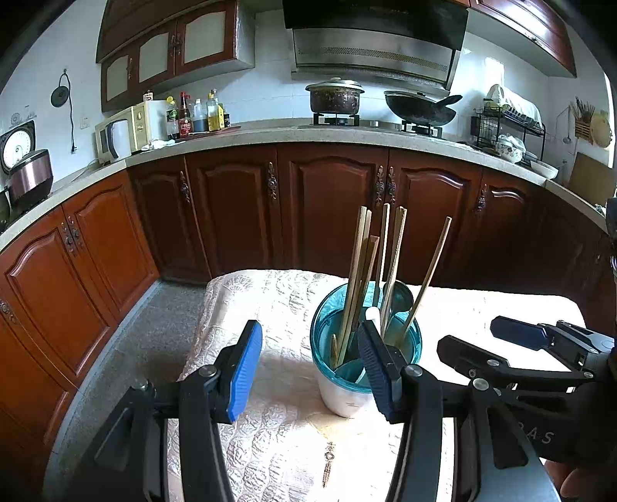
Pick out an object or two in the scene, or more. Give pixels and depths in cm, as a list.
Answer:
- dark spoon (399, 299): 24.7 cm
- microwave (127, 129): 84.3 cm
- small metal charm (328, 463): 20.8 cm
- cloth-covered table (278, 436): 23.7 cm

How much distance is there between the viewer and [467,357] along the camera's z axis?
0.348ft

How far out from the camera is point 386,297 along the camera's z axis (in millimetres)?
243

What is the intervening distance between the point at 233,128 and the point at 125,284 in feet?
3.356

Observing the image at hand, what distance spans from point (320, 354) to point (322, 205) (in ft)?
2.429

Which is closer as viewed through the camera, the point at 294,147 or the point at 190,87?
the point at 294,147

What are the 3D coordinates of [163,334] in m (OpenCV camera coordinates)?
(-0.726, 0.349, 0.993)

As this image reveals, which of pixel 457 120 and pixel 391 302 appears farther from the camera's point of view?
pixel 457 120

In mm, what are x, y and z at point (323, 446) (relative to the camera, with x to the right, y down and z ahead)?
(19, 222, 228)

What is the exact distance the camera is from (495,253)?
0.860 metres

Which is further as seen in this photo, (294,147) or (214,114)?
(214,114)

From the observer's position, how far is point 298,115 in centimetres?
116.6

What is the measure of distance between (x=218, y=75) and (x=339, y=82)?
2.813ft

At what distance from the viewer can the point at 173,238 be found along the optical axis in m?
1.072

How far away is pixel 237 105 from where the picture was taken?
1.154m

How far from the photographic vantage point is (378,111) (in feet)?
3.571

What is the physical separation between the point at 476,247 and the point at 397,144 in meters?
0.585

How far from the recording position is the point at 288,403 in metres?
0.279
